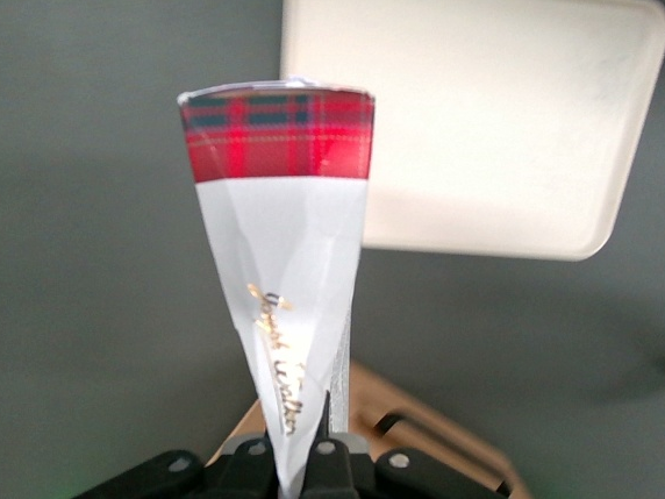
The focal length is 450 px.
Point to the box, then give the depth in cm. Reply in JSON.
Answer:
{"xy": [283, 248], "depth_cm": 10.2}

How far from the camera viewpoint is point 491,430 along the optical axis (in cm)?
59.2

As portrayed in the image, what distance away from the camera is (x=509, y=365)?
0.565 meters

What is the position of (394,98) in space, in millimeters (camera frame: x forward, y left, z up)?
(465, -64, 154)

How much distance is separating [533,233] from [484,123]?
0.139 m

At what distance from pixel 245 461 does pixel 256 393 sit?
47.0cm

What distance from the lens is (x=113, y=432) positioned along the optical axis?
22.04 inches

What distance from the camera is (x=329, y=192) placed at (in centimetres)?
10.1

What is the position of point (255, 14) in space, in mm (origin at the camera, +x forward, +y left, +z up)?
(437, 74, 224)

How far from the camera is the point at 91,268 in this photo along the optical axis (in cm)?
49.7

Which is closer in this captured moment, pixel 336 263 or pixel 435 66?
pixel 336 263

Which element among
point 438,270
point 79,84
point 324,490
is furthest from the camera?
point 438,270

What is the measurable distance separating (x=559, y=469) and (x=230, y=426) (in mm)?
460

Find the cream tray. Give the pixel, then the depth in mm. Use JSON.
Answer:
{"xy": [491, 95], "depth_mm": 471}

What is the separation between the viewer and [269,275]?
0.102 meters

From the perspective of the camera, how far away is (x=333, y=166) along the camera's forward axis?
0.100m

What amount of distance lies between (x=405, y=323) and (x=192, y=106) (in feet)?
1.541

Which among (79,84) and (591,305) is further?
(591,305)

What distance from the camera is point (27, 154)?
45.9 centimetres
